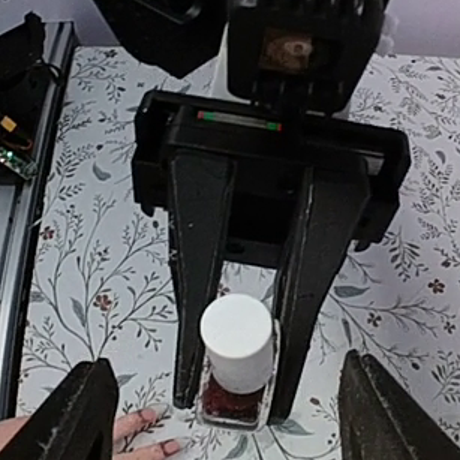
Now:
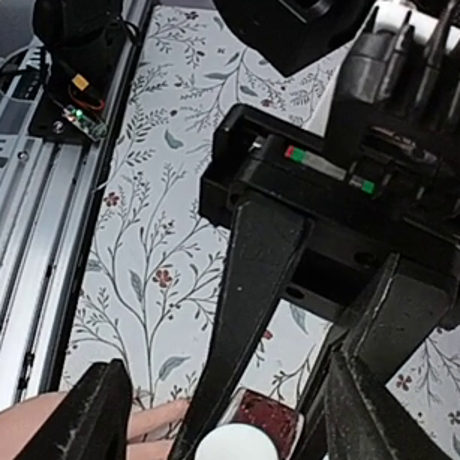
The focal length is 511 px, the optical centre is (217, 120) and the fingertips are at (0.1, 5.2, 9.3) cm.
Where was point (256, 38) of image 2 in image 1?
[149, 52]
